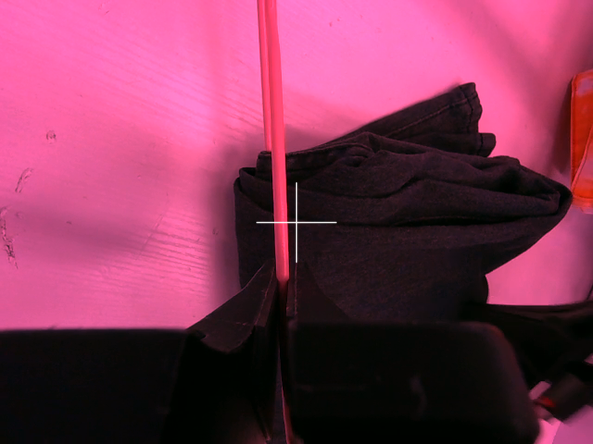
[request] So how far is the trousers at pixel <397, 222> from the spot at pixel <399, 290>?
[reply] roughly 5.7 centimetres
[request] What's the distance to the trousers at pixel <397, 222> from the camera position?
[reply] About 24.4 centimetres.
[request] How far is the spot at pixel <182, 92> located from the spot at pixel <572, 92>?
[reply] That's roughly 41.4 centimetres.
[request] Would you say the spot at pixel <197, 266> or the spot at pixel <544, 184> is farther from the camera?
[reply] I'd go with the spot at pixel <544, 184>.
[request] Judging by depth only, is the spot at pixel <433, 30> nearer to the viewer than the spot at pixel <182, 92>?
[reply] No.
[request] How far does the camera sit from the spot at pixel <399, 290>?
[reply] Approximately 26.8 centimetres.
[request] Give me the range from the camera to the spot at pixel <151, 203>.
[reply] 18.2 centimetres.
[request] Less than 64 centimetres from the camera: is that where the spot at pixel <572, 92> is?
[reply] Yes.
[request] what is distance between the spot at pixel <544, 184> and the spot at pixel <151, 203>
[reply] Roughly 29.1 centimetres in a straight line.
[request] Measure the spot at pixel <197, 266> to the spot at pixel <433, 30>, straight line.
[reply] They're about 23.5 centimetres apart.
